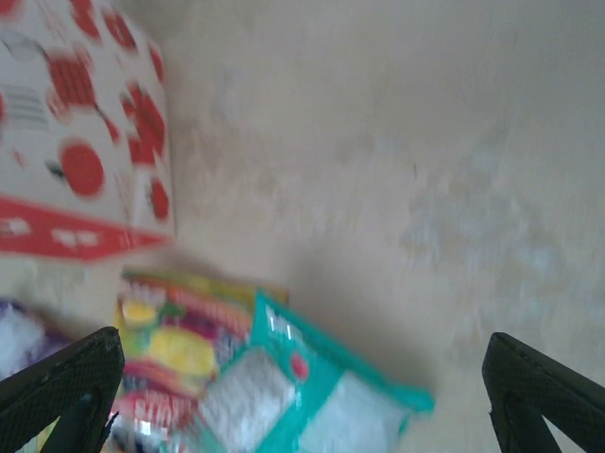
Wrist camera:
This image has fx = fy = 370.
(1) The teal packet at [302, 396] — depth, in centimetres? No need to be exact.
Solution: Around 23cm.
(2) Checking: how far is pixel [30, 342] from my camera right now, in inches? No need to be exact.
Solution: Around 13in.
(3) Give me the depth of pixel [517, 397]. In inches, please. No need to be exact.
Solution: Around 3in.
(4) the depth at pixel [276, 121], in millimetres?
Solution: Around 329mm.
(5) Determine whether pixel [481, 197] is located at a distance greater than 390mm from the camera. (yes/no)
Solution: No.
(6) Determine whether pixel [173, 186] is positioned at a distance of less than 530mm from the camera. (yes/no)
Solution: Yes.
